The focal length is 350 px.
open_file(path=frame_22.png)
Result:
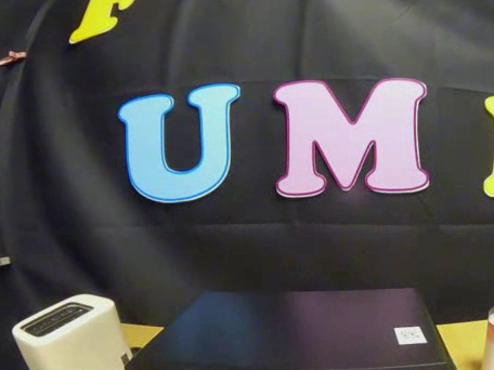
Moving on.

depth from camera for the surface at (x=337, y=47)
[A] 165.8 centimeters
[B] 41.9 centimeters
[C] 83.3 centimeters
[C] 83.3 centimeters
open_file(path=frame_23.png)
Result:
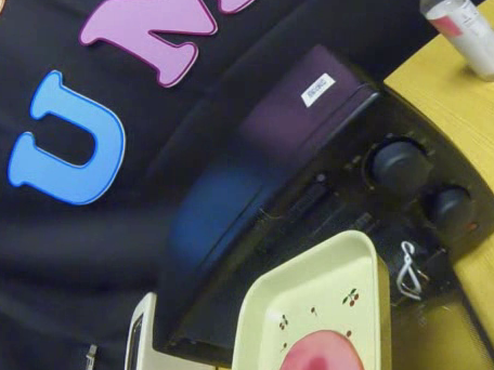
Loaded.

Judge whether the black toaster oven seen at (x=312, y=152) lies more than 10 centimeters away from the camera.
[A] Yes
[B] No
[A] Yes
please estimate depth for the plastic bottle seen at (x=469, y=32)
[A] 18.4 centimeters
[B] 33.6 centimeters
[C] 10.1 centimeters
[B] 33.6 centimeters
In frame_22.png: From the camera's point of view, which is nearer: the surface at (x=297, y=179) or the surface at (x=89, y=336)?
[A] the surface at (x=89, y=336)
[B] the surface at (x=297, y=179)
[A] the surface at (x=89, y=336)
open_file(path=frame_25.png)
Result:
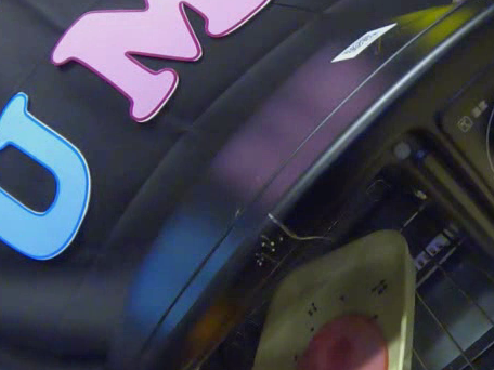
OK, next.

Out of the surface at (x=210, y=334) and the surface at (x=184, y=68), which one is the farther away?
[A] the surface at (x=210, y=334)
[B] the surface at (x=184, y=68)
[B] the surface at (x=184, y=68)
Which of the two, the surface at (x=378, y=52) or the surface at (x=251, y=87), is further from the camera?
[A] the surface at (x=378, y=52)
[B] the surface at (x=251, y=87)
[B] the surface at (x=251, y=87)
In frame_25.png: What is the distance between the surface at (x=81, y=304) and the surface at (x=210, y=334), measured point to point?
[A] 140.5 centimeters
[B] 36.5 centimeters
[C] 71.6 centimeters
[C] 71.6 centimeters
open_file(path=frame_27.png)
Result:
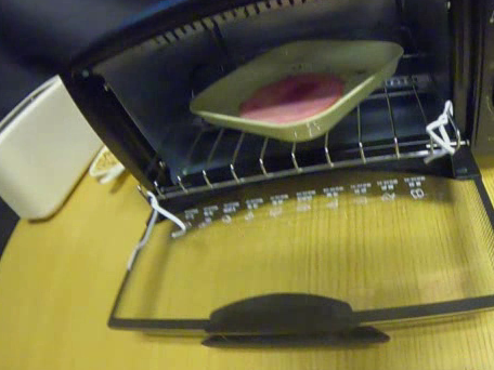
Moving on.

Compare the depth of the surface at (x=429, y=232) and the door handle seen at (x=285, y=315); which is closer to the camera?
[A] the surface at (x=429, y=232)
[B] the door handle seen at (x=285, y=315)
[B] the door handle seen at (x=285, y=315)
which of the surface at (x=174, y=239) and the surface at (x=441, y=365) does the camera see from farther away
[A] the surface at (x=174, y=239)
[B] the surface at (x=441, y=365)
[A] the surface at (x=174, y=239)
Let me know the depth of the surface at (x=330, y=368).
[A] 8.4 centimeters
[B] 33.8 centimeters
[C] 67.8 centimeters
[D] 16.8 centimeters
[D] 16.8 centimeters
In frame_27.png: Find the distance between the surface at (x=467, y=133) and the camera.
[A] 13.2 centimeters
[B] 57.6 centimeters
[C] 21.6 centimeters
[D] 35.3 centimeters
[C] 21.6 centimeters
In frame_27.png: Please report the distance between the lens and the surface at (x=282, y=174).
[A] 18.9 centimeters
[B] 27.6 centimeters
[B] 27.6 centimeters
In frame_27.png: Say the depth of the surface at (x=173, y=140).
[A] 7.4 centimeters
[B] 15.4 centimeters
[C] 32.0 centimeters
[C] 32.0 centimeters
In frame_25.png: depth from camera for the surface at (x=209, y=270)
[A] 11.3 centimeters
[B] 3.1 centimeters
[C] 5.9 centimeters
[A] 11.3 centimeters
